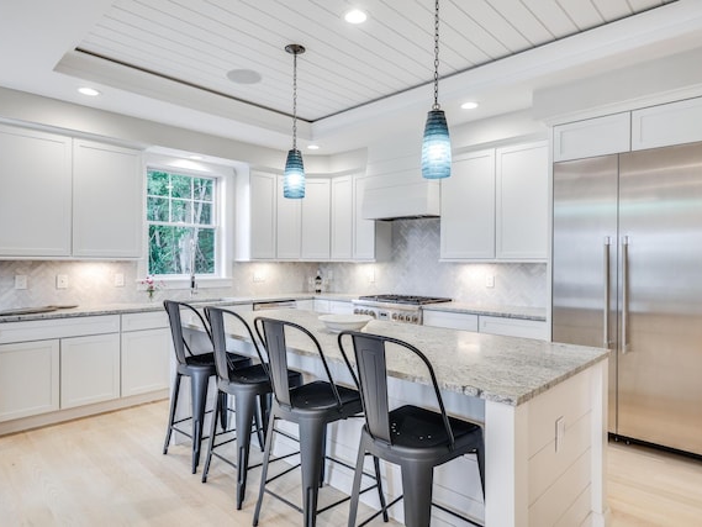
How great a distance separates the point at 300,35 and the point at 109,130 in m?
2.07

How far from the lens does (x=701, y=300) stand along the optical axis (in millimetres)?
2791

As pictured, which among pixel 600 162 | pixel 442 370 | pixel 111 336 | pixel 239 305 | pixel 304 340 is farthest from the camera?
pixel 239 305

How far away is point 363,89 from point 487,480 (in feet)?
10.6

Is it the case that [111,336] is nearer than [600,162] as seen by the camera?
No

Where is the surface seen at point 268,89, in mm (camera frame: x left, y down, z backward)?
(691, -1456, -3917)

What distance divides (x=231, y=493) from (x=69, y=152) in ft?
10.00

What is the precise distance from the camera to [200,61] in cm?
336

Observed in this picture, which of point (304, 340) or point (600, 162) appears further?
point (600, 162)

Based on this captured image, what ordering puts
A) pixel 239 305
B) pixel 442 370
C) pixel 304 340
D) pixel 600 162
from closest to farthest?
1. pixel 442 370
2. pixel 304 340
3. pixel 600 162
4. pixel 239 305

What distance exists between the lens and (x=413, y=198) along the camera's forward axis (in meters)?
4.61

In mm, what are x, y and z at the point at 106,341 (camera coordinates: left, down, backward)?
(2034, 648, -3919)

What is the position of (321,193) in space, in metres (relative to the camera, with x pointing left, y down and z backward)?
(0.36, -0.85, -5.68)

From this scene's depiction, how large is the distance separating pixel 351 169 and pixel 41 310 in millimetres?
3329

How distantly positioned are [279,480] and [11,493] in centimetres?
147

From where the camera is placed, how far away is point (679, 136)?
9.42 ft

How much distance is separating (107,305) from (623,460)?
13.9 ft

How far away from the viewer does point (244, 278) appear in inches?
216

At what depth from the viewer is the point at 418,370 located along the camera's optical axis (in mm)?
1765

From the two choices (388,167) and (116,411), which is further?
(388,167)

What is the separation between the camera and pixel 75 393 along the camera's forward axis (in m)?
3.76

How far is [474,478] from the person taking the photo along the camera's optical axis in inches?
78.0

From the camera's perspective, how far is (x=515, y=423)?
148 centimetres
